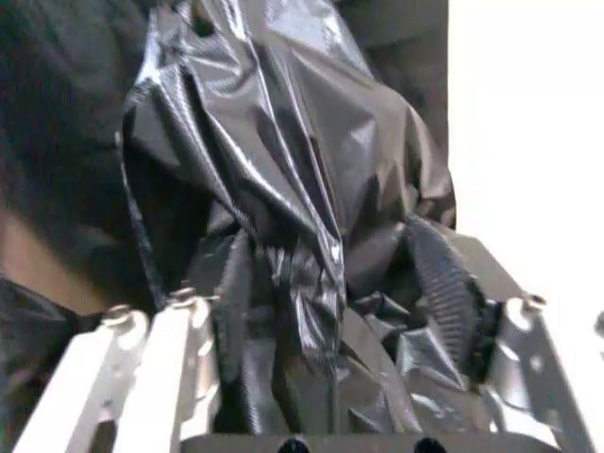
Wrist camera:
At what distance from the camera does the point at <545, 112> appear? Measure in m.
Roughly 0.189 meters.

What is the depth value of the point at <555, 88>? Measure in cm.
The depth is 18.1 centimeters.

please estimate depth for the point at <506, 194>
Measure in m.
That's 0.218 meters.

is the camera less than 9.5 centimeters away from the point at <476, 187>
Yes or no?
No

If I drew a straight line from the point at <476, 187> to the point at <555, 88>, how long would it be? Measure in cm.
Just about 6.1 centimeters.

